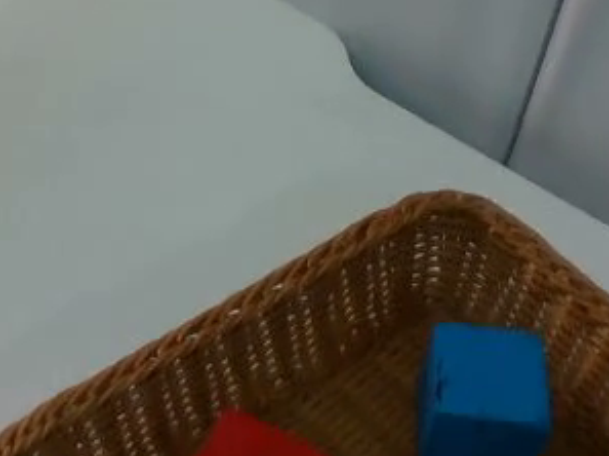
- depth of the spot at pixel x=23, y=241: 65.6 cm
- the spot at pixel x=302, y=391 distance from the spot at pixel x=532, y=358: 11.0 cm
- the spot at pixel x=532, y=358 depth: 55.8 cm
